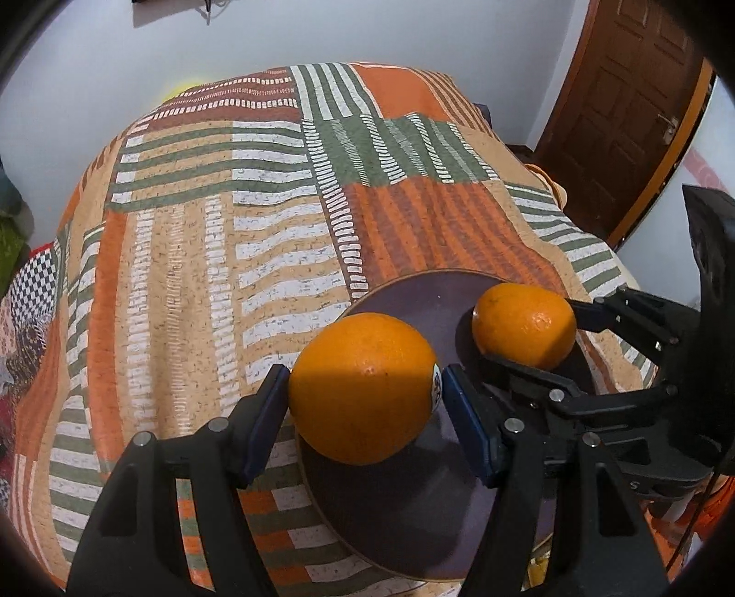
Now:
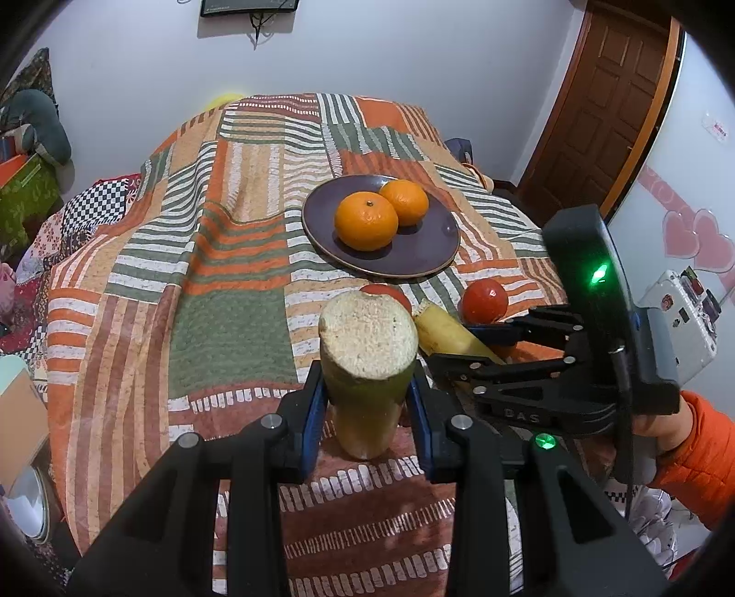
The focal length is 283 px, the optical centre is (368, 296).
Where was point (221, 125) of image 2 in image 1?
[115, 176]
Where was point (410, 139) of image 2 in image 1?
[456, 133]
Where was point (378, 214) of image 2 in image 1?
hidden
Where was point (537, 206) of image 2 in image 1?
[559, 173]
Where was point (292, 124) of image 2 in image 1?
[247, 136]
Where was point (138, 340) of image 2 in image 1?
out of view
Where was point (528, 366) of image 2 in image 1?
moved
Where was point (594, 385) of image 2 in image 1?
on the gripper
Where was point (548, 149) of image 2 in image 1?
[567, 110]
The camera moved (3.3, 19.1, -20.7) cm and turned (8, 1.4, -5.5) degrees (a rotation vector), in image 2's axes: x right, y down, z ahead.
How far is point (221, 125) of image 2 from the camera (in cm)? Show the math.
In image 1: (115, 176)
Lens distortion: too large to triangulate
Depth by eye ~ 37.8 cm
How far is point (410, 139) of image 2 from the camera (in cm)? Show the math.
In image 1: (456, 133)
Lens distortion: too large to triangulate
Depth by eye ~ 56.1 cm
